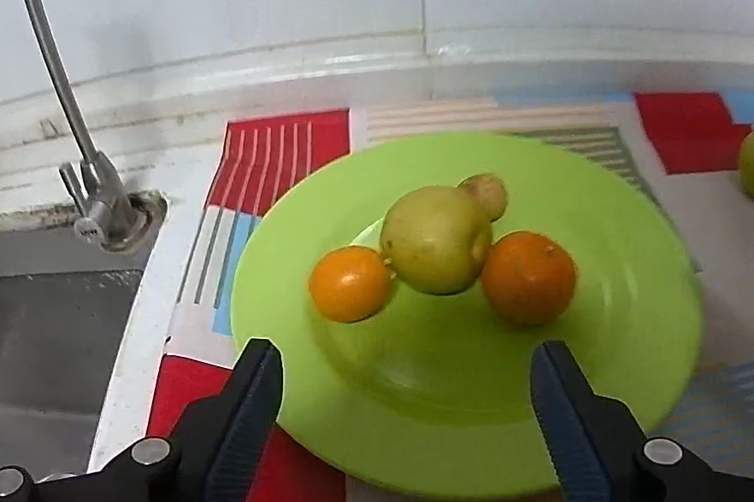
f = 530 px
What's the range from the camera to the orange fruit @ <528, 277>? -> Approximately 21.1 cm.
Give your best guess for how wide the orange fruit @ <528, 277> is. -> Approximately 4.0 cm.
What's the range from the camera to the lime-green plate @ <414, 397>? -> Approximately 20.5 cm.
